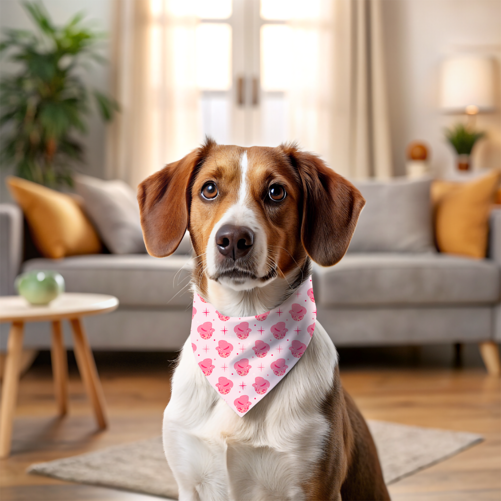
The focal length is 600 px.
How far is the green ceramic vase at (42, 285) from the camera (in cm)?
215.4
